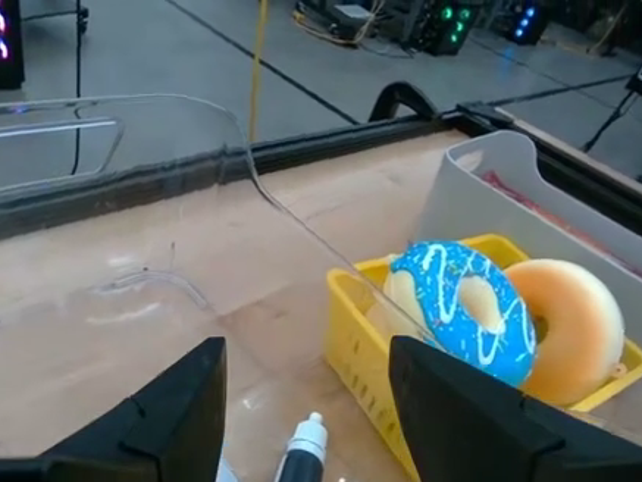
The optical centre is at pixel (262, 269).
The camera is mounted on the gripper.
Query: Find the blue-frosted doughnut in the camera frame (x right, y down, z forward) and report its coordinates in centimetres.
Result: [8.6, -0.3, 22.9]
